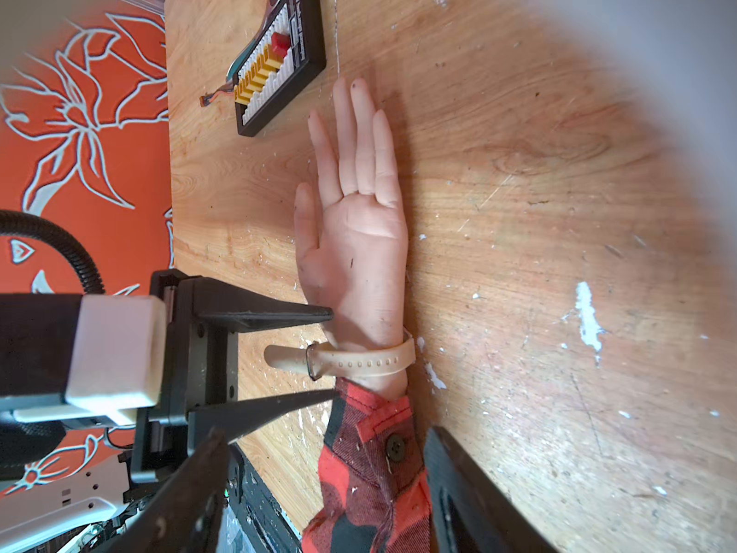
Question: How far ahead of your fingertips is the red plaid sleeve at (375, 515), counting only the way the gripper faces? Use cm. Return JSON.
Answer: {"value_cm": 4.2}

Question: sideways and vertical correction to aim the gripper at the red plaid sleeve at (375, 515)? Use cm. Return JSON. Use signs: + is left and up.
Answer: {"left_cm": -2.8, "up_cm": -11.8}

